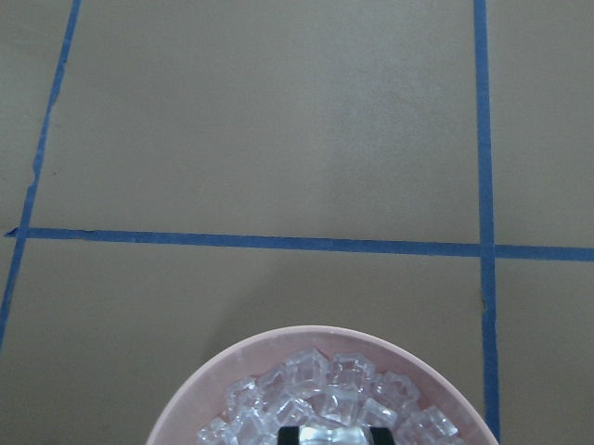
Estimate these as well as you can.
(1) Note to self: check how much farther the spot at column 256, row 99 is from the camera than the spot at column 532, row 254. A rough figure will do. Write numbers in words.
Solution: three inches
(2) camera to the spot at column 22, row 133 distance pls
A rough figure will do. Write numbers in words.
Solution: seventeen inches
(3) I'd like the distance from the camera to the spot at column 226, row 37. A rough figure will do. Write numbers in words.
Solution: sixteen inches
